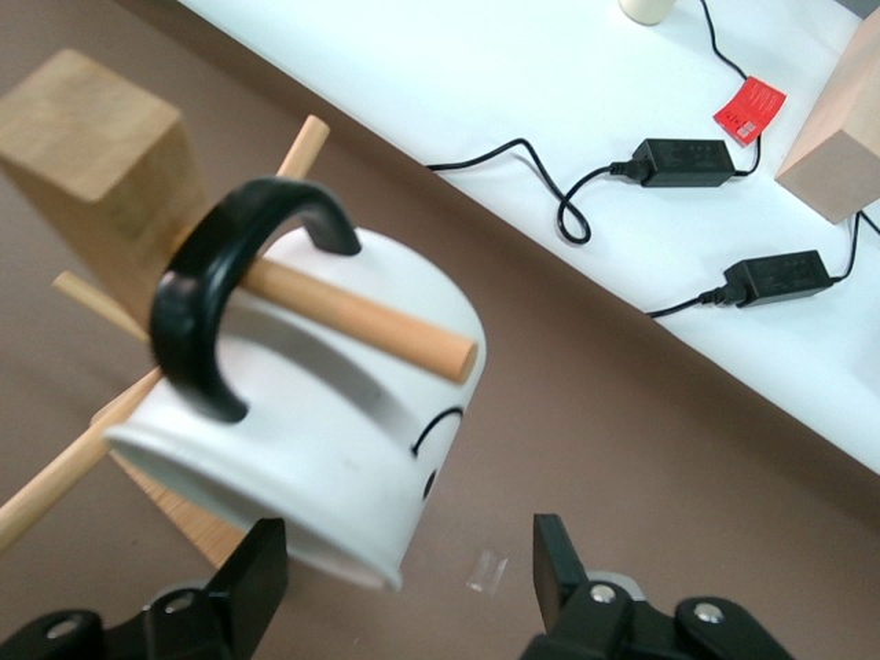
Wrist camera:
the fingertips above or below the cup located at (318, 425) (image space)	Below.
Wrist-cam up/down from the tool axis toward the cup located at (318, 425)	Up.
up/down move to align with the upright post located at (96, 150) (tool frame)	Up by 10.2 cm.
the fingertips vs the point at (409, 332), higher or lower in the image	Lower.
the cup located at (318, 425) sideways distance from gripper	Left by 2.0 cm.
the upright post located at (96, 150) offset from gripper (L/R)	Left by 5.4 cm.
